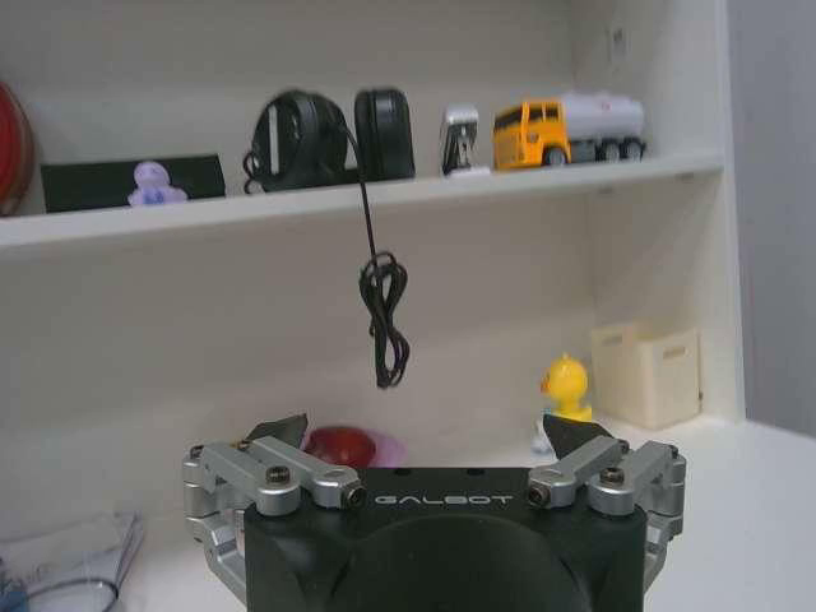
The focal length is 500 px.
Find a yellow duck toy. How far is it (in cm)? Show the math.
Position in the image: (565, 381)
Endpoints: (542, 391), (587, 386)
Size in the image = sqrt((587 - 542)**2 + (391 - 386)**2) = 45 px
Actual size ~ 5.4 cm
Distance = focal length * actual size / size in the image = 500 * 5.4 / 45 = 60.0 cm
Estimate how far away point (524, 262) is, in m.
0.775
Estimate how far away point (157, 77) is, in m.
0.568
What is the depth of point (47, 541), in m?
0.537
